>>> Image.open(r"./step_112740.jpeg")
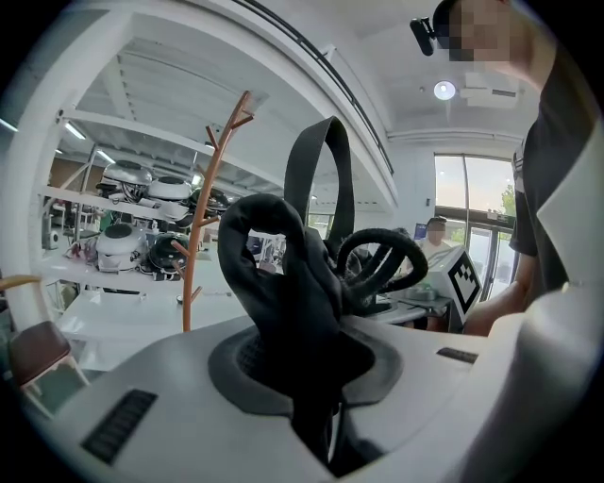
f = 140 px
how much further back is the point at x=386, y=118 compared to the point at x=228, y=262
9.7 feet.
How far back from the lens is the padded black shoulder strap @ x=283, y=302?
0.3 feet.
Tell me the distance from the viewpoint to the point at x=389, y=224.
12.2 feet.
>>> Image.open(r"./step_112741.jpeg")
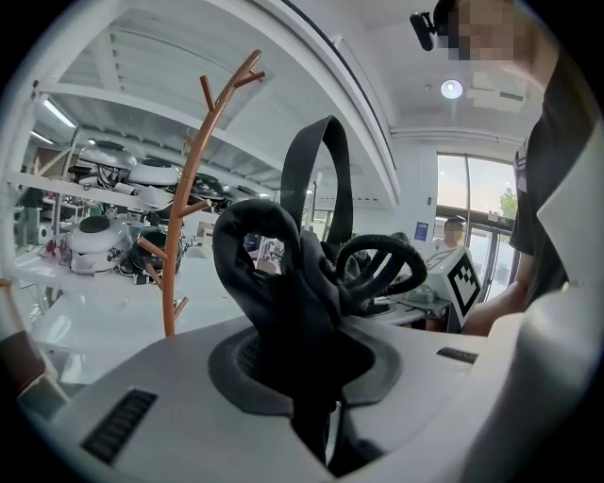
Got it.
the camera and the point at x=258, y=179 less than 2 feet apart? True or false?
False.
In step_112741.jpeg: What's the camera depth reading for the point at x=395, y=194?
10.5 feet.
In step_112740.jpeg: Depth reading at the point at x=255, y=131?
6.0 feet.
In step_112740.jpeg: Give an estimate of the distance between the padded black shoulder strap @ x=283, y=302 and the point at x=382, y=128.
16.9 feet.
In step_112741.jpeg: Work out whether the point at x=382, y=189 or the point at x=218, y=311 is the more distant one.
The point at x=382, y=189.
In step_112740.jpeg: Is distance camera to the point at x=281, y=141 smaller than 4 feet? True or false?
False.
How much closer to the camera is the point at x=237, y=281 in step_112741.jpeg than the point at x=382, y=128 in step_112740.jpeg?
10.3 feet.
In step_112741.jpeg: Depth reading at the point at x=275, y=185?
4.8 feet.
